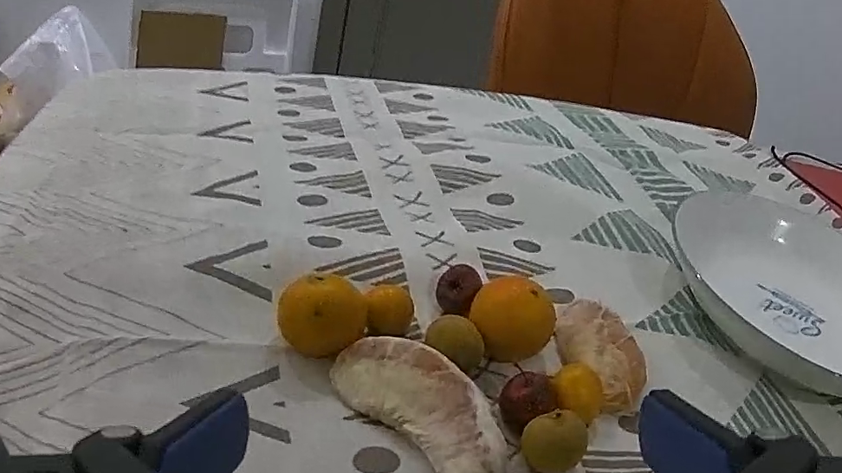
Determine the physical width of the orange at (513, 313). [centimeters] 3.5 cm.
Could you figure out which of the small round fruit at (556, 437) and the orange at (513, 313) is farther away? The orange.
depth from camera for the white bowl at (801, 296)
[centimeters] 40.7 cm.
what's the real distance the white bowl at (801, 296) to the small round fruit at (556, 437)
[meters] 0.266 m.
